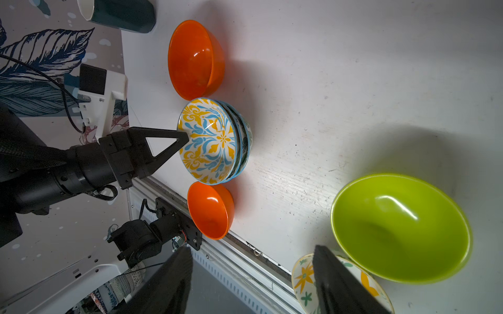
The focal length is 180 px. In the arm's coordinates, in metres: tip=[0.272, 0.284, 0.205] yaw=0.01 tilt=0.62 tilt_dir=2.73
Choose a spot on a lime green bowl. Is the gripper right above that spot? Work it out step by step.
Lime green bowl: pixel (400, 227)
Spot straight below the gripper: (326, 167)
Gap right in the picture ~ 0.089 m
Gap up in the picture ~ -0.052 m
Picture right, in the arm's axes = (cos(yaw), sin(yaw)) = (cos(0.01), sin(0.01)) = (1.000, 0.010)
Picture up, in the arm's axes = (-sin(yaw), cos(yaw)) = (-0.010, 1.000)
Move = gap right * picture right + gap up * picture up = 0.089 * (1.000, 0.010) + (-0.052) * (-0.010, 1.000) = (0.090, -0.051) m
Goal = tip + move = (0.272, 0.284) + (0.090, -0.051) = (0.362, 0.233) m
Length of the move = sqrt(0.090**2 + (-0.051)**2) = 0.103 m
Lined up (within 0.02 m)? 0.103 >= 0.02, so no
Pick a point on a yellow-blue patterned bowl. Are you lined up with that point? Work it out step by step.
Yellow-blue patterned bowl: pixel (208, 153)
Spot straight below the gripper: (326, 167)
Gap right in the picture ~ -0.175 m
Gap up in the picture ~ 0.009 m
Picture right, in the arm's axes = (cos(yaw), sin(yaw)) = (cos(0.01), sin(0.01)) = (1.000, 0.010)
Picture up, in the arm's axes = (-sin(yaw), cos(yaw)) = (-0.010, 1.000)
Move = gap right * picture right + gap up * picture up = -0.175 * (1.000, 0.010) + 0.009 * (-0.010, 1.000) = (-0.175, 0.007) m
Goal = tip + move = (0.272, 0.284) + (-0.175, 0.007) = (0.097, 0.291) m
Length of the move = sqrt((-0.175)**2 + 0.007**2) = 0.175 m
Lined up (within 0.02 m)? 0.175 >= 0.02, so no
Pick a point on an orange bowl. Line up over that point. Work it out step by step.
Orange bowl: pixel (210, 202)
Spot straight below the gripper: (326, 167)
Gap right in the picture ~ -0.221 m
Gap up in the picture ~ -0.105 m
Picture right, in the arm's axes = (cos(yaw), sin(yaw)) = (cos(0.01), sin(0.01)) = (1.000, 0.010)
Picture up, in the arm's axes = (-sin(yaw), cos(yaw)) = (-0.010, 1.000)
Move = gap right * picture right + gap up * picture up = -0.221 * (1.000, 0.010) + (-0.105) * (-0.010, 1.000) = (-0.220, -0.107) m
Goal = tip + move = (0.272, 0.284) + (-0.220, -0.107) = (0.052, 0.177) m
Length of the move = sqrt((-0.220)**2 + (-0.107)**2) = 0.245 m
Lined up already (within 0.02 m)? 0.245 >= 0.02, so no
